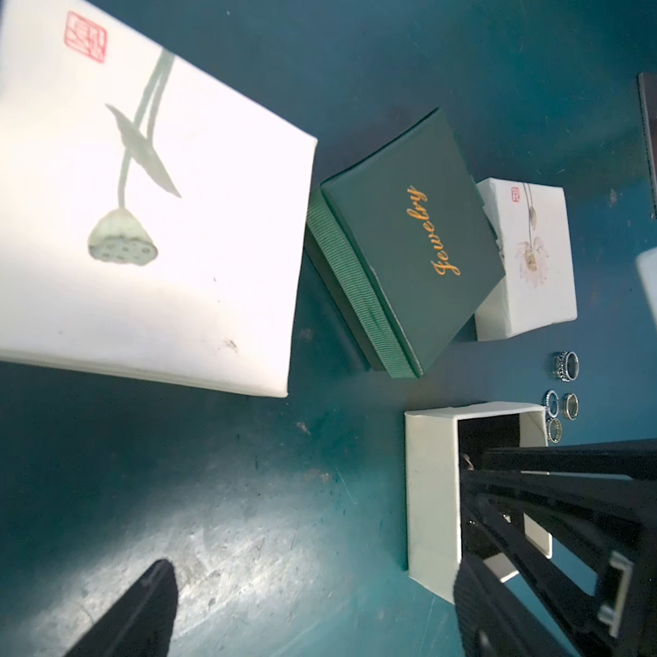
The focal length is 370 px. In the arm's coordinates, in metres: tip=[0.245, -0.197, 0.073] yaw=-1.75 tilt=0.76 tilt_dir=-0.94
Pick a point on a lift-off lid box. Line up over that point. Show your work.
Lift-off lid box: at (430, 483)
Going straight down, the gripper lands at: (232, 489)
Gap right in the picture: about 0.096 m
Gap up in the picture: about -0.009 m
Picture right, in the arm's axes = (cos(yaw), sin(yaw)) = (cos(-1.75), sin(-1.75)) = (-0.178, -0.984)
Picture up, in the arm's axes = (-sin(yaw), cos(yaw)) = (0.984, -0.178)
Move = gap right * picture right + gap up * picture up = 0.096 * (-0.178, -0.984) + (-0.009) * (0.984, -0.178) = (-0.026, -0.093) m
Target = tip + move = (0.245, -0.197) + (-0.026, -0.093) = (0.219, -0.290) m
Length of the move = sqrt((-0.026)^2 + (-0.093)^2) = 0.097 m
Lined up to begin with (within 0.02 m)? 0.097 >= 0.02, so no
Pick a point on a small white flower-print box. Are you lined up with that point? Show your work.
Small white flower-print box: at (530, 267)
Going straight down, the gripper lands at: (232, 489)
Gap right in the picture: about 0.179 m
Gap up in the picture: about 0.102 m
Picture right, in the arm's axes = (cos(yaw), sin(yaw)) = (cos(-1.75), sin(-1.75)) = (-0.178, -0.984)
Picture up, in the arm's axes = (-sin(yaw), cos(yaw)) = (0.984, -0.178)
Move = gap right * picture right + gap up * picture up = 0.179 * (-0.178, -0.984) + 0.102 * (0.984, -0.178) = (0.069, -0.194) m
Target = tip + move = (0.245, -0.197) + (0.069, -0.194) = (0.314, -0.391) m
Length of the move = sqrt(0.069^2 + (-0.194)^2) = 0.206 m
Lined up (within 0.02 m)? 0.206 >= 0.02, so no
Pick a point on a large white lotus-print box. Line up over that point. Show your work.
Large white lotus-print box: at (138, 228)
Going straight down, the gripper lands at: (232, 489)
Gap right in the picture: about -0.040 m
Gap up in the picture: about 0.081 m
Picture right, in the arm's axes = (cos(yaw), sin(yaw)) = (cos(-1.75), sin(-1.75)) = (-0.178, -0.984)
Picture up, in the arm's axes = (-sin(yaw), cos(yaw)) = (0.984, -0.178)
Move = gap right * picture right + gap up * picture up = -0.040 * (-0.178, -0.984) + 0.081 * (0.984, -0.178) = (0.087, 0.025) m
Target = tip + move = (0.245, -0.197) + (0.087, 0.025) = (0.332, -0.172) m
Length of the move = sqrt(0.087^2 + 0.025^2) = 0.091 m
Lined up to begin with (within 0.02 m)? 0.091 >= 0.02, so no
